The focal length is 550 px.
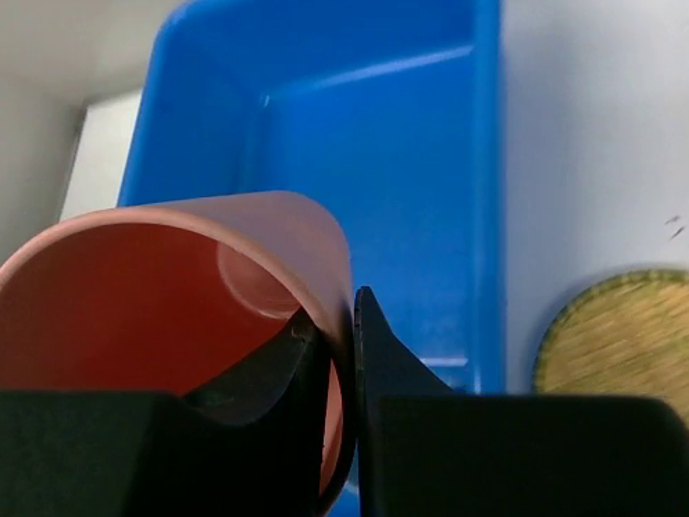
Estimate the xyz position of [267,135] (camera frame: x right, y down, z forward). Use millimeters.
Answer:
(-93, -149, 655)

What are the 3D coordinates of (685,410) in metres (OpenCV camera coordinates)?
(0.237, 0.106, 0.373)

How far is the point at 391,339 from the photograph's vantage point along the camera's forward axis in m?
0.103

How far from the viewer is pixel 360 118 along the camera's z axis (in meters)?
0.591

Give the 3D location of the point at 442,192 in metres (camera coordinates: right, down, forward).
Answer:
(0.094, -0.063, 0.518)

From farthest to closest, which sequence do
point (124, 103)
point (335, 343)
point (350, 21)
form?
point (124, 103) > point (350, 21) > point (335, 343)

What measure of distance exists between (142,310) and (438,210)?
1.266 feet

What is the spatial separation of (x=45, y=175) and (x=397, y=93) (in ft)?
2.054

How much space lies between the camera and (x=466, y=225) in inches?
19.51

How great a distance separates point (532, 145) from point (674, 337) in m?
0.202

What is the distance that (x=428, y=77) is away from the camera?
56.0 centimetres

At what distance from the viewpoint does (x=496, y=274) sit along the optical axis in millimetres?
329

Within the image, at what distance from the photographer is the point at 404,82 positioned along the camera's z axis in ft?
1.883

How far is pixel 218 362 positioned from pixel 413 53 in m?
0.477

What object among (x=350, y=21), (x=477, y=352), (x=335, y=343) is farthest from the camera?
(x=350, y=21)

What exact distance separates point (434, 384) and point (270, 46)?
1.897ft

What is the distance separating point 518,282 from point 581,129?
14.8 cm

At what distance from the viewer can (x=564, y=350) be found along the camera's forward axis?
0.415 metres

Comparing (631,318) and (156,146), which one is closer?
(631,318)

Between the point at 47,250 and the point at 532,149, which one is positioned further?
the point at 532,149

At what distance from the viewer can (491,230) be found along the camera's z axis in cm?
33.6

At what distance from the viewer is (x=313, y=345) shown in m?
0.102

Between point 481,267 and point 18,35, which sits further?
point 18,35
